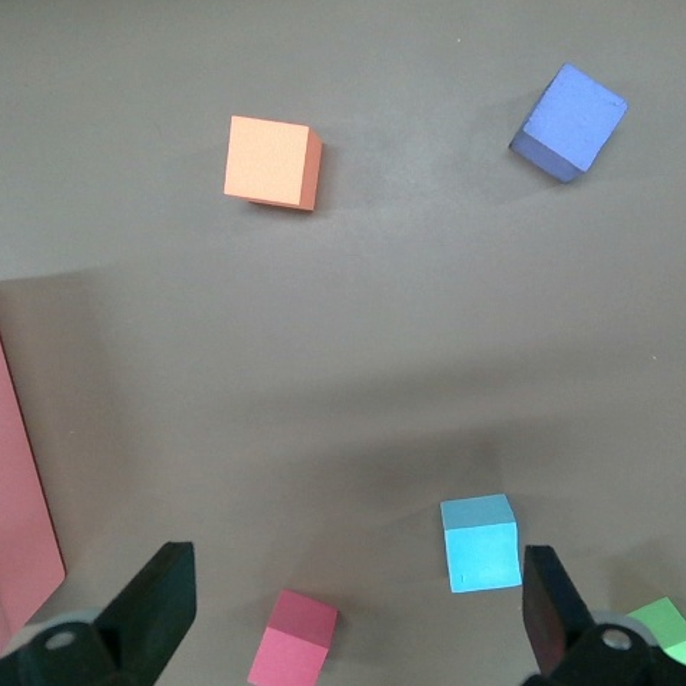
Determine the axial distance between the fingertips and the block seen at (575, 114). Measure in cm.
27.3 cm.
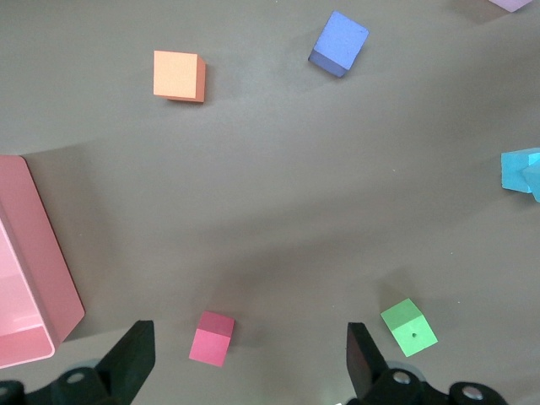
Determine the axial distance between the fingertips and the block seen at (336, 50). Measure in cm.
31.5 cm.
